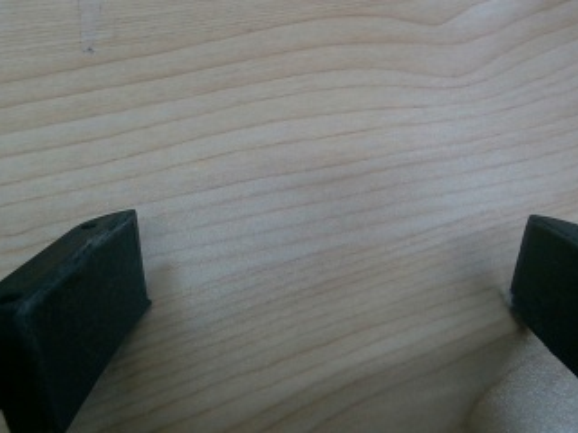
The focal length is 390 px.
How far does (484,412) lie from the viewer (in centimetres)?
8.7

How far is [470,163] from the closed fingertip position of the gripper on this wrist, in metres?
0.049

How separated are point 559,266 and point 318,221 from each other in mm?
55

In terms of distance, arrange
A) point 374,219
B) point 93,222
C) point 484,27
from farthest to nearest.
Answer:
point 484,27
point 374,219
point 93,222

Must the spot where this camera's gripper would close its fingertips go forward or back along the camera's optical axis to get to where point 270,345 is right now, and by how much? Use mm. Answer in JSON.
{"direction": "back", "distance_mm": 20}

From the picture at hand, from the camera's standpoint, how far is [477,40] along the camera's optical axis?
0.137 metres

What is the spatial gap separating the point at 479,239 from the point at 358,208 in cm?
3.3

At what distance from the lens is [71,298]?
6.3 centimetres

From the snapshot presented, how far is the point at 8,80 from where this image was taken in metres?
0.128

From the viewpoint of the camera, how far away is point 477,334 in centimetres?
9.5

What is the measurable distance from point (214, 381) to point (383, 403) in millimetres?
39

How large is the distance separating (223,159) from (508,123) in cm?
8.9

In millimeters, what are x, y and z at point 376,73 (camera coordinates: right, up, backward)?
(29, 48, -130)

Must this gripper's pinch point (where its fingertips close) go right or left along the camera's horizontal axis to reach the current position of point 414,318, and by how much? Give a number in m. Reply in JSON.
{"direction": "right", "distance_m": 0.021}

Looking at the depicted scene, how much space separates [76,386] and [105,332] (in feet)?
0.034

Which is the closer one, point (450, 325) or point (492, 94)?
point (450, 325)

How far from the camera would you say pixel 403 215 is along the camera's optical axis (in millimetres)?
108

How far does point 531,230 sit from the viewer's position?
0.265ft

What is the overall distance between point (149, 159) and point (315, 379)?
7.6 centimetres

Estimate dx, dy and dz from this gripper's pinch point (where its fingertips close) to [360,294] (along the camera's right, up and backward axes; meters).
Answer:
(0.008, -0.012, 0.015)

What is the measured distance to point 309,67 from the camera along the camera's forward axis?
0.430 feet

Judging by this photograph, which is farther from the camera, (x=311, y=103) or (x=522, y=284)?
(x=311, y=103)

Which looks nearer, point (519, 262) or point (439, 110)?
point (519, 262)

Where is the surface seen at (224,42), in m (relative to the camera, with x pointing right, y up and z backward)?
(-0.022, 0.060, -0.136)

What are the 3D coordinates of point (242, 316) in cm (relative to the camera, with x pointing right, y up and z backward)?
(-1.1, -2.5, -9.7)

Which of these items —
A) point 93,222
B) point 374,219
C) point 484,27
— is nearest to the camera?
point 93,222

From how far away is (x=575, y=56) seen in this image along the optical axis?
133 mm
